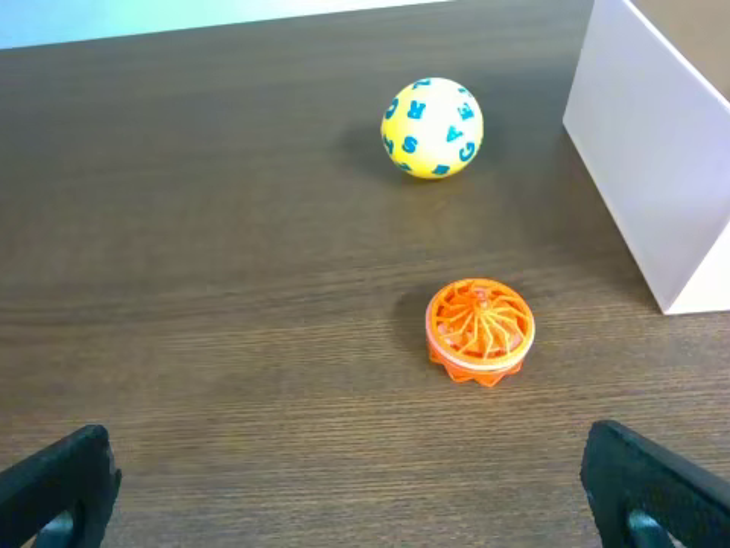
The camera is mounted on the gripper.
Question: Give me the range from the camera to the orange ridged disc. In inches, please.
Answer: 9.3 in

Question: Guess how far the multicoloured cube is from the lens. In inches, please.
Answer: I can't spot any multicoloured cube.

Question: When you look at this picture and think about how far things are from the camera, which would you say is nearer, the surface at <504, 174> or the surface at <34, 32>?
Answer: The surface at <504, 174>

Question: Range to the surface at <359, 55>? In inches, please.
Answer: 19.0 in

